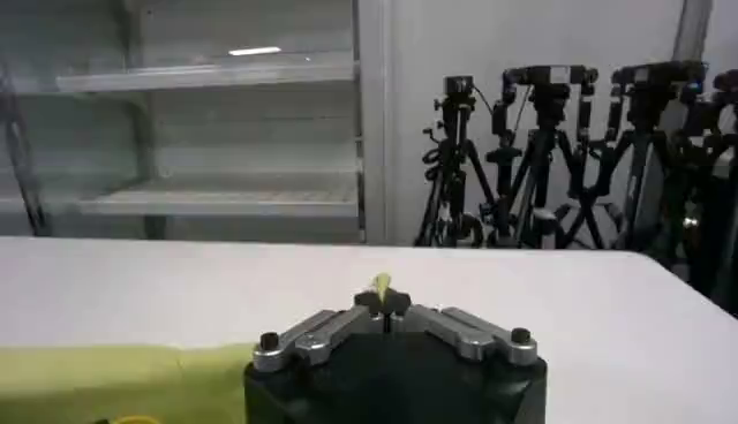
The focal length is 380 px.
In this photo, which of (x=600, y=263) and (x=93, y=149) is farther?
(x=93, y=149)

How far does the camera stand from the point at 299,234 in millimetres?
1461

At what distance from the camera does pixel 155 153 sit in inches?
58.80

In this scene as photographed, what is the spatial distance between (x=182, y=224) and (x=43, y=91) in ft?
2.004

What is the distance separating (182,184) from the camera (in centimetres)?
135.4

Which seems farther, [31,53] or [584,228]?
[584,228]

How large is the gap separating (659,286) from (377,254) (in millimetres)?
357

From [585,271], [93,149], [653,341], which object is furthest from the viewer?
[93,149]

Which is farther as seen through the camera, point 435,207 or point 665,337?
point 435,207

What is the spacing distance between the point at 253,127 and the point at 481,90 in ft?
2.886

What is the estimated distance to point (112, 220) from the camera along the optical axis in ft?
4.373

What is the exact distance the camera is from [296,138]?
1416 mm

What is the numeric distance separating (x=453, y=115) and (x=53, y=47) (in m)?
1.185

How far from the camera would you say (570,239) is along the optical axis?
1.272m

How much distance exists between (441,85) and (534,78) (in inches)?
18.79

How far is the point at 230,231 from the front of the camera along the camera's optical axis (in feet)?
4.905

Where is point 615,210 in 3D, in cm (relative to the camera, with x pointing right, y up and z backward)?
(77.6, 2.9, -121.7)

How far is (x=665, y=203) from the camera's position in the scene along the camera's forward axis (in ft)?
3.273

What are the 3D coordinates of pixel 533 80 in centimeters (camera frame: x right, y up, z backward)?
(44.1, 38.4, -104.9)

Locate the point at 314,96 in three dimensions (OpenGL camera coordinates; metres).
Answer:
(-0.213, 0.440, -1.366)

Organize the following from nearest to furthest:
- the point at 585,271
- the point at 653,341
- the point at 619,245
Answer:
the point at 653,341 < the point at 585,271 < the point at 619,245

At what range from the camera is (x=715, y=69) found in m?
1.365

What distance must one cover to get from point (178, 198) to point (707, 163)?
1606 mm
